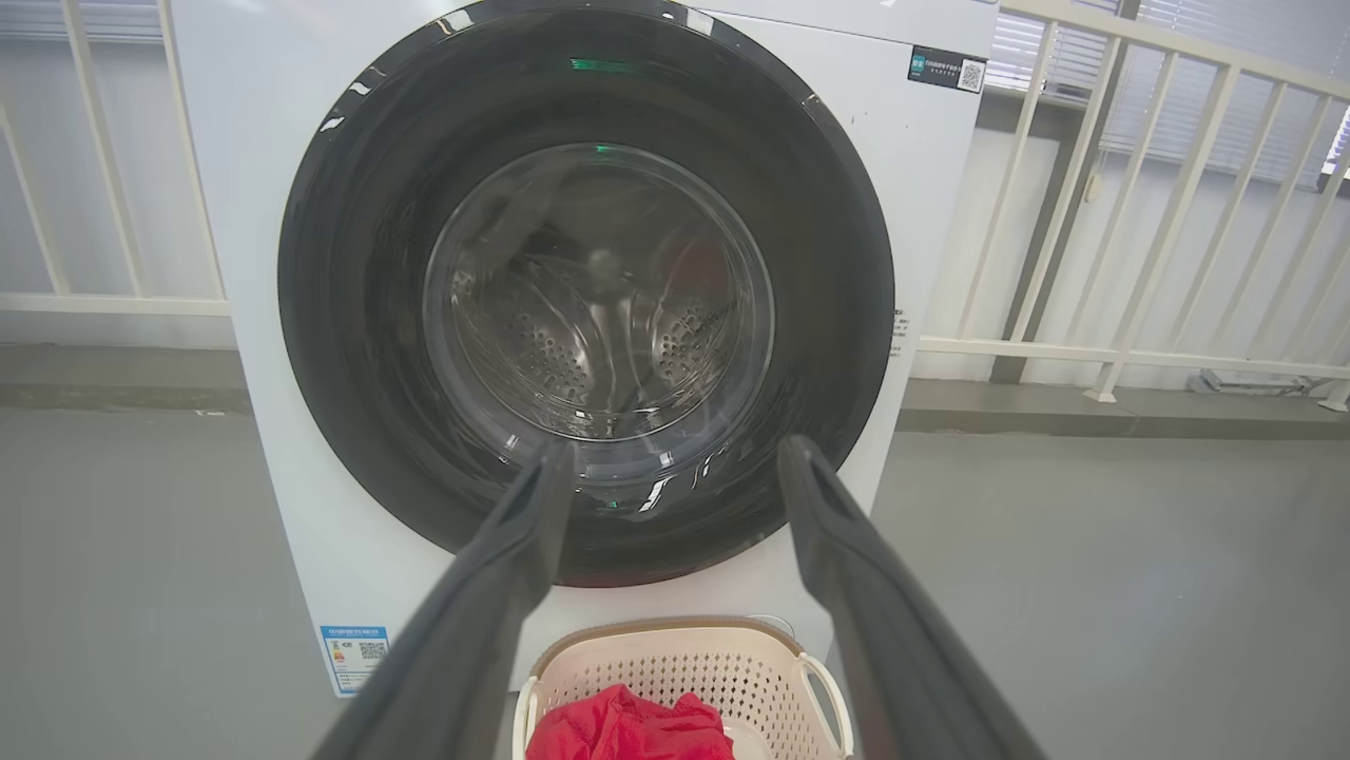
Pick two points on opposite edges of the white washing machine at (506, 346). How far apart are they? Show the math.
Physical span ≈ 61.1 cm
Endpoints: (239, 346), (913, 346)
Span in the image = 913 − 239 = 674 px
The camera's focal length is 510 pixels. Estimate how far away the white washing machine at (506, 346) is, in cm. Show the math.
Depth = focal length × physical span ÷ span in the image = 510 × 61.1 ÷ 674 = 46.2 cm
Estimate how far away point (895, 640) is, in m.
0.06
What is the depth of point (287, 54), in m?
0.35
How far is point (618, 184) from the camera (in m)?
0.42
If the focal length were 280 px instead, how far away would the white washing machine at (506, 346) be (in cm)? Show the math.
Depth = focal length × physical span ÷ span in the image = 280 × 61.1 ÷ 674 = 25.4 cm
